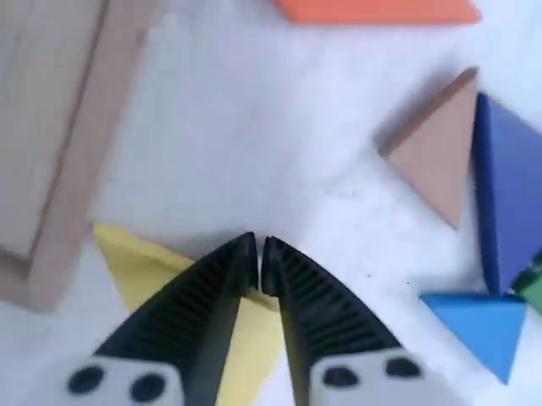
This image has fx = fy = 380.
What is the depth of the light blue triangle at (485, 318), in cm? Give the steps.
Physical span ≈ 2.2 cm
Endpoints: (462, 341), (510, 296)
Apparent span = sqrt((510 - 462)^2 + (341 - 296)^2) = 66 px
Distance from the camera = focal length * physical span / apparent span = 380 * 2.2 / 66 = 12.7 cm
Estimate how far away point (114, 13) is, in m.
0.096
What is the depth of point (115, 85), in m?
0.098
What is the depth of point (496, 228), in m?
0.116
